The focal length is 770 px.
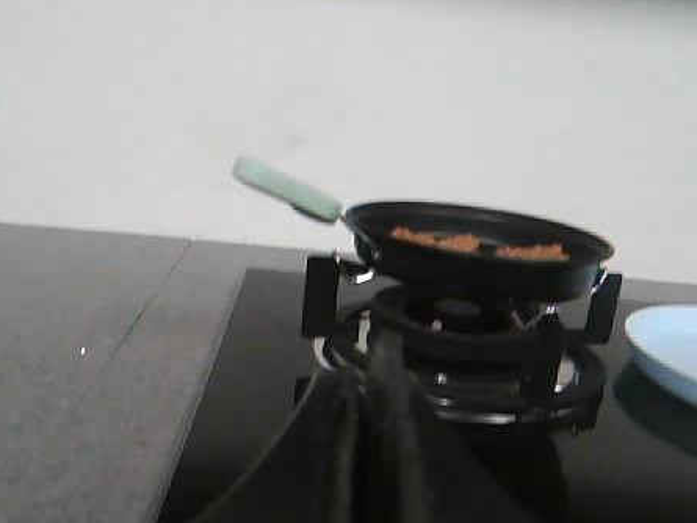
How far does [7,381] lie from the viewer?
42.2 centimetres

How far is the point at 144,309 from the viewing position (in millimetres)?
552

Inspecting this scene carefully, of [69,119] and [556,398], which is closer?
[556,398]

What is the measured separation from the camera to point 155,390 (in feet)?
1.403

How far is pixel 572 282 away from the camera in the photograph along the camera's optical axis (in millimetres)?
416

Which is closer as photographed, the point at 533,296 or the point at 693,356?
the point at 533,296

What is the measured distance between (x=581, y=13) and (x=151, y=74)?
400mm

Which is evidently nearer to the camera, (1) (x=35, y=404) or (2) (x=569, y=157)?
(1) (x=35, y=404)

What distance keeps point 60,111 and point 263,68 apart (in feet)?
0.623

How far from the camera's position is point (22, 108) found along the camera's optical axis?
2.330ft

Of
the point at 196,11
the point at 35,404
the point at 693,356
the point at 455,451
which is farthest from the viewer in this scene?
the point at 196,11

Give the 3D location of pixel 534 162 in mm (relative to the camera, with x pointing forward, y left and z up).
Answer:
(745, -182, 97)

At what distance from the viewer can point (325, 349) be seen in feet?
1.531

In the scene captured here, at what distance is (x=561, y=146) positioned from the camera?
0.741 m

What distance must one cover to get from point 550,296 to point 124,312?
0.297m

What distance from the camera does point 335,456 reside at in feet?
0.316

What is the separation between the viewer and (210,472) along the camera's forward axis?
1.132 ft

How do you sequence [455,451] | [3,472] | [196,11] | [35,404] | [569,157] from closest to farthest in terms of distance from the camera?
1. [455,451]
2. [3,472]
3. [35,404]
4. [196,11]
5. [569,157]

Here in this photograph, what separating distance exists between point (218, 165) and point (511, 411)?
1.387 ft

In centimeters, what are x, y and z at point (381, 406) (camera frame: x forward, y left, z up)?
(11.2, -0.5, -2.1)

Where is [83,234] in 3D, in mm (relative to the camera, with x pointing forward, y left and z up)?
(732, 248, 26)

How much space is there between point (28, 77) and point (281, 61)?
8.88 inches

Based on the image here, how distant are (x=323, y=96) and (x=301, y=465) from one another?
65.3cm
